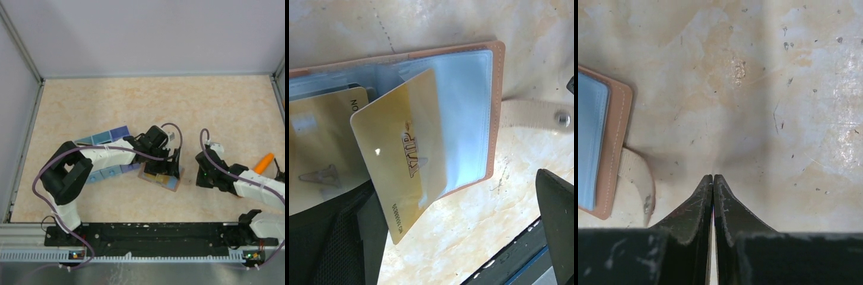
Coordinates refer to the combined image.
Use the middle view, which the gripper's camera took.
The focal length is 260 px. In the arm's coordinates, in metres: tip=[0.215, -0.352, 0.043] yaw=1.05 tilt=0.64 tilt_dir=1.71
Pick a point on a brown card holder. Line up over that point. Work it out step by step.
Brown card holder: at (496, 107)
Where the gripper would land: (450, 160)
Offset right in the picture: about 0.041 m
Offset up in the picture: about 0.026 m
Picture right, in the arm's axes = (cos(yaw), sin(yaw)) = (cos(1.05), sin(1.05)) = (0.498, 0.867)
Picture up, in the arm's axes = (-sin(yaw), cos(yaw)) = (-0.867, 0.498)
Move = offset right * picture right + offset up * picture up = 0.041 * (0.498, 0.867) + 0.026 * (-0.867, 0.498) = (-0.002, 0.048) m
New position = tip + move = (0.215, -0.352) + (-0.002, 0.048) = (0.213, -0.304) m
Length of the move = sqrt((-0.002)^2 + 0.048^2) = 0.048 m
Lined up before moving (within 0.02 m)? 0.048 >= 0.02, so no
